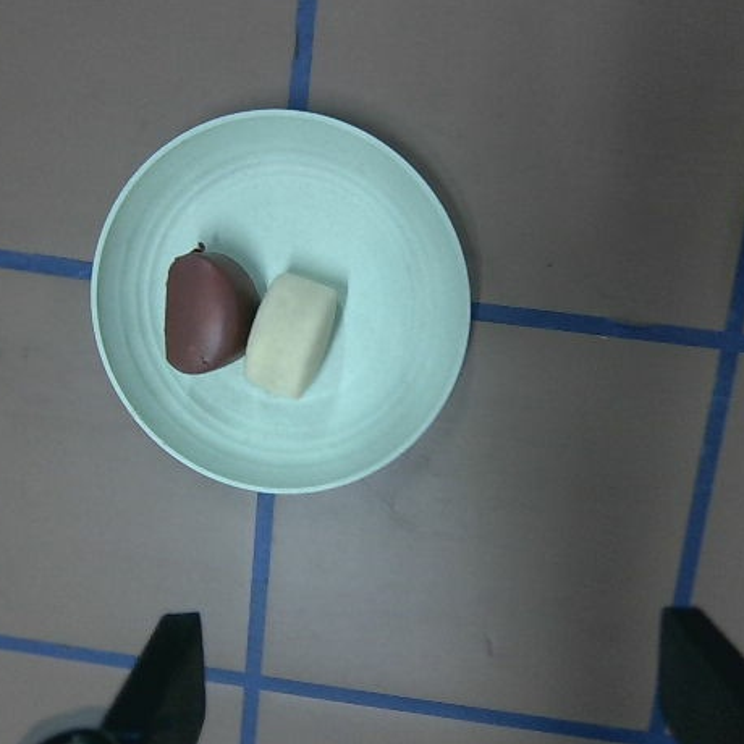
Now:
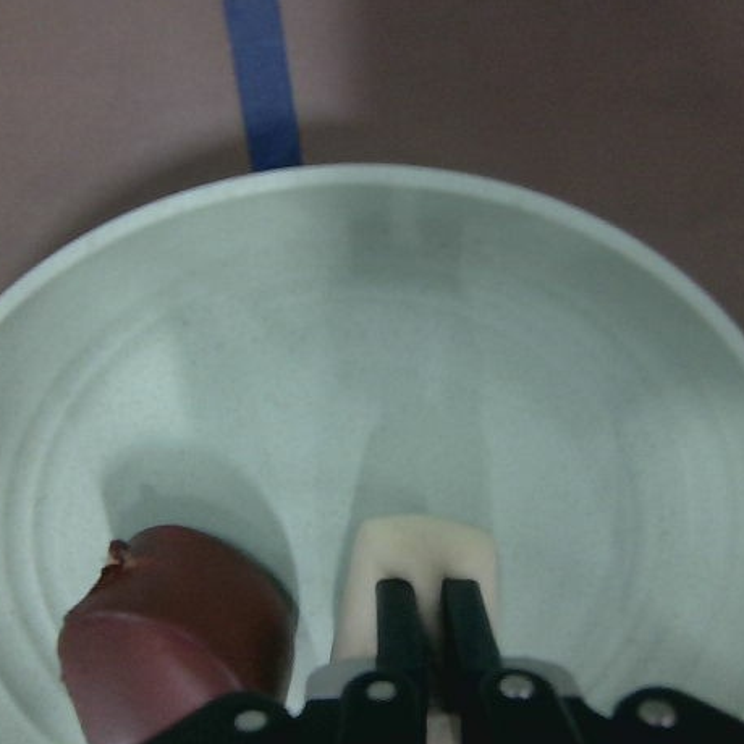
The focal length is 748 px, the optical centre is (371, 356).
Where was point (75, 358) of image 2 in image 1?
[200, 172]
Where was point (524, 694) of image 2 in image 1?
on the gripper
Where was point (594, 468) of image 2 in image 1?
[396, 280]
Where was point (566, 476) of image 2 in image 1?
[385, 283]
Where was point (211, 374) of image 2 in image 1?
[249, 197]
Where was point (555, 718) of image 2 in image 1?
on the gripper
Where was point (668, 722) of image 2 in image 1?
on the gripper
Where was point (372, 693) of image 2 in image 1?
on the gripper
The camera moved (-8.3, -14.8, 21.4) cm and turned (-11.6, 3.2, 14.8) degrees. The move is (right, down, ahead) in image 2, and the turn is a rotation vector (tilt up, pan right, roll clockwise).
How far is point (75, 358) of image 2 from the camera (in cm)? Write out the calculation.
In image 1: (200, 172)
Lens distortion: small
Without the rotation = (200, 172) rotated by (11.6, -3.2, -14.8) degrees = (77, 59)
Parallax in y = 59 − 358 = -299 px
Pixels from centre = 59 − 356 = -297 px
Depth = (focal length × move down − pixels from centre × move ahead) / parallax = (748 × (-14.8) − (-297) × 21.4) / (-299) = (-11070.4 − (-6355.8)) / (-299) = -4714.6 / (-299) = 15.8 cm
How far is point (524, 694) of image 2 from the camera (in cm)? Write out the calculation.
In image 1: it moves with the camera, so can't triangulate
Estimated depth ≈ 11.1 cm
